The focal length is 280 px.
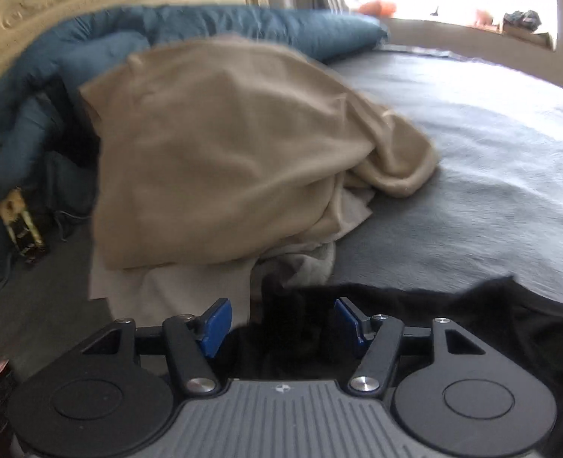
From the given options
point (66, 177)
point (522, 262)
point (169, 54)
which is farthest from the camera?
point (66, 177)

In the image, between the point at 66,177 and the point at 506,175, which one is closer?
the point at 506,175

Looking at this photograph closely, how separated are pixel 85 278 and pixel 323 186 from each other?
0.34m

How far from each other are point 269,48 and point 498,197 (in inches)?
13.65

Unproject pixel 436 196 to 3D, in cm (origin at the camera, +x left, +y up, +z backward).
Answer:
(-18.8, 4.1, -30.4)

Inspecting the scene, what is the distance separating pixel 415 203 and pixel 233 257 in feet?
0.71

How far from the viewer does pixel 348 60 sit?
836 millimetres

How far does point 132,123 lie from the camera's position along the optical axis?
0.28m

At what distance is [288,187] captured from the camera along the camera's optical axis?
0.840 ft

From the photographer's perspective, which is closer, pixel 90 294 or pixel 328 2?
pixel 90 294

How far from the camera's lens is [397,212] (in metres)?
0.30

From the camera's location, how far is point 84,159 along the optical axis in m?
0.46

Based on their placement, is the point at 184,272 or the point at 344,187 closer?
the point at 184,272

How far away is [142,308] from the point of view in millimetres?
258

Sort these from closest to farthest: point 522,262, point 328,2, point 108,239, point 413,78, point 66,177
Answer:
1. point 522,262
2. point 108,239
3. point 66,177
4. point 413,78
5. point 328,2

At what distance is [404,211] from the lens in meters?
0.30

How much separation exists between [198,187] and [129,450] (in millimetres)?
238

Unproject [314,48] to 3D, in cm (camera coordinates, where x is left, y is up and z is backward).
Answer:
(-9.6, 54.2, -71.4)

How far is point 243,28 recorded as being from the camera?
0.60 m

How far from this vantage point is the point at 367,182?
32.1 cm

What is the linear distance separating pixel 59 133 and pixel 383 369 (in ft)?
2.13

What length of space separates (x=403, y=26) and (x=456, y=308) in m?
1.88

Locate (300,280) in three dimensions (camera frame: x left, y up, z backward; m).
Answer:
(-0.017, -0.045, -0.246)
